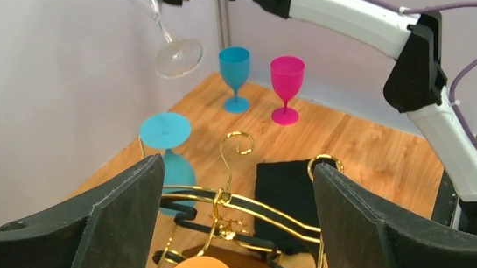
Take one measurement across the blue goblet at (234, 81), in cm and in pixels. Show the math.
Real span ≈ 18.7 cm
Edge pixels: (234, 46), (234, 113)
Apparent span = 113 - 46 = 67 px
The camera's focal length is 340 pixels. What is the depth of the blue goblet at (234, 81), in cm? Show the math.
Distance from the camera = focal length · real span / apparent span = 340 · 18.7 / 67 = 94.9 cm
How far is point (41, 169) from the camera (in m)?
0.700
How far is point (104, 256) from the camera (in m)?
0.087
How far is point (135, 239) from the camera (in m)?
0.112
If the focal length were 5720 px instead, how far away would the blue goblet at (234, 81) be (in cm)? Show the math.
Distance from the camera = focal length · real span / apparent span = 5720 · 18.7 / 67 = 1596.5 cm
